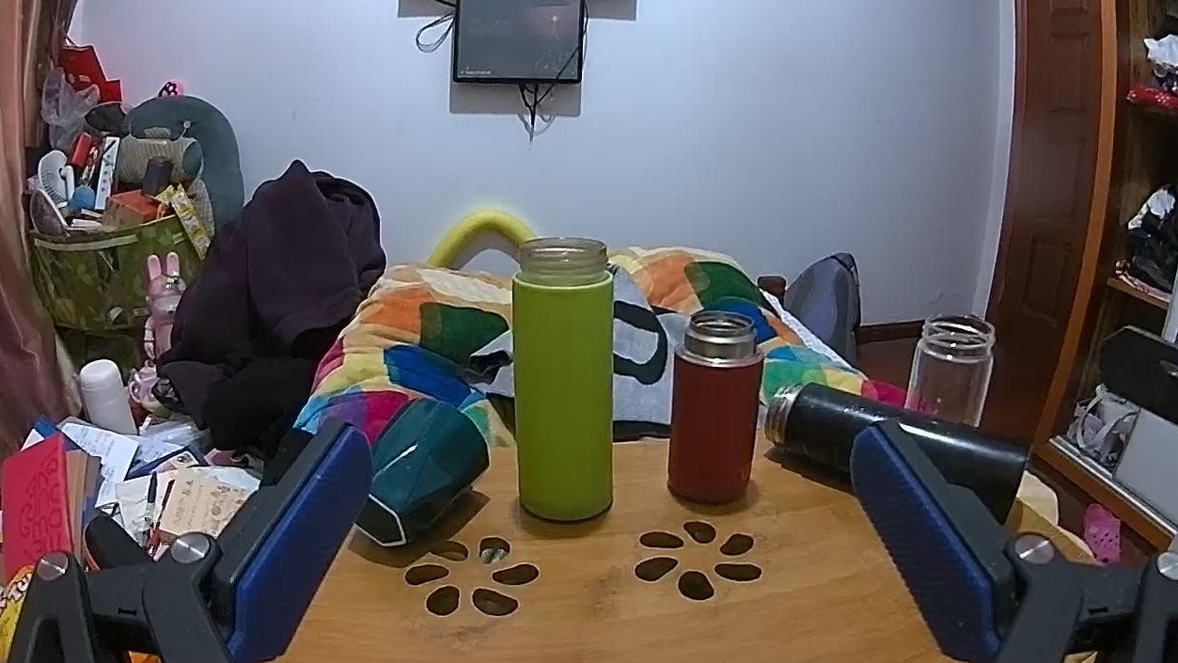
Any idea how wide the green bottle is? 5.9cm
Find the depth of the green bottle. 32.4cm
